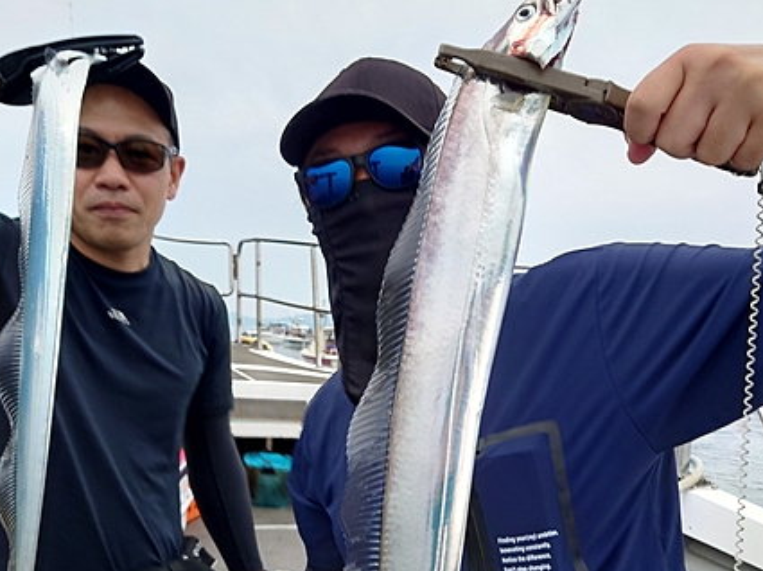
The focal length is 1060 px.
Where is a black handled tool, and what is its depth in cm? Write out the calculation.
Position in the image: (553, 85)
Opposite edges: (442, 45), (754, 171)
Apparent span = sqrt((754 - 442)^2 + (171 - 45)^2) = 336 px
True span ≈ 25.5 cm
Depth = focal length * true span / apparent span = 1060 * 25.5 / 336 = 80.4 cm
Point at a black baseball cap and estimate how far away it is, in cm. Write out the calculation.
Position in the image: (365, 105)
Opposite edges: (284, 130), (433, 83)
Apparent span = sqrt((433 - 284)^2 + (130 - 83)^2) = 156 px
True span ≈ 16.4 cm
Depth = focal length * true span / apparent span = 1060 * 16.4 / 156 = 111.4 cm
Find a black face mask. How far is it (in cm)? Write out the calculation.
Position in the image: (358, 272)
Opposite edges: (350, 399), (365, 180)
Apparent span = sqrt((365 - 350)^2 + (399 - 180)^2) = 220 px
True span ≈ 23.7 cm
Depth = focal length * true span / apparent span = 1060 * 23.7 / 220 = 114.2 cm
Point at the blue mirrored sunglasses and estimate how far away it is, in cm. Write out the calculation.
Position in the image: (374, 162)
Opposite edges: (300, 187), (422, 158)
Apparent span = sqrt((422 - 300)^2 + (187 - 158)^2) = 125 px
True span ≈ 13.2 cm
Depth = focal length * true span / apparent span = 1060 * 13.2 / 125 = 111.9 cm
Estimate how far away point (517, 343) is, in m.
1.119
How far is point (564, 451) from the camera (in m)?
1.072
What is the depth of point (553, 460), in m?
1.066
